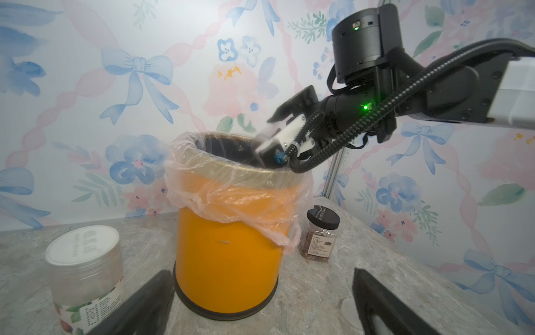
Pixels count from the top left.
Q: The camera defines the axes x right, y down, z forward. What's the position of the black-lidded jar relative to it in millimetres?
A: (152, 117, 472)
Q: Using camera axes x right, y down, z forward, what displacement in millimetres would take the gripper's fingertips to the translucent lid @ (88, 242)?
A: (-205, 27, 122)
